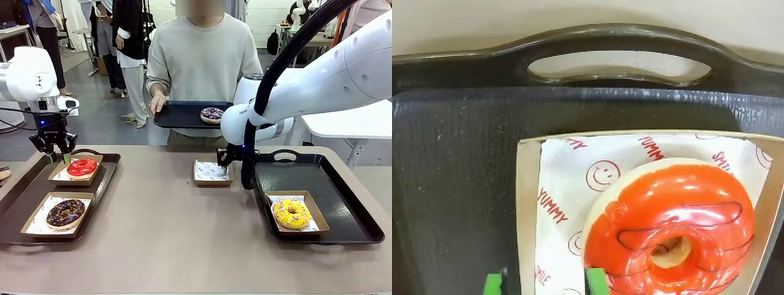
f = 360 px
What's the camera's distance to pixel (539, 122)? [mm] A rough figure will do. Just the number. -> 178
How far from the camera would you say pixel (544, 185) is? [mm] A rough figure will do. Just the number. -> 175
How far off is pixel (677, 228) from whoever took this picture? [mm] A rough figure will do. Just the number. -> 160
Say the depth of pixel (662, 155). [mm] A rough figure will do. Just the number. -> 175
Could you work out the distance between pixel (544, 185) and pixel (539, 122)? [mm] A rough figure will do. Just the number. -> 31
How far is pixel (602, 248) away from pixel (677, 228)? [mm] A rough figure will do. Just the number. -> 36
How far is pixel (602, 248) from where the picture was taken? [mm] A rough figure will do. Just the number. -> 161
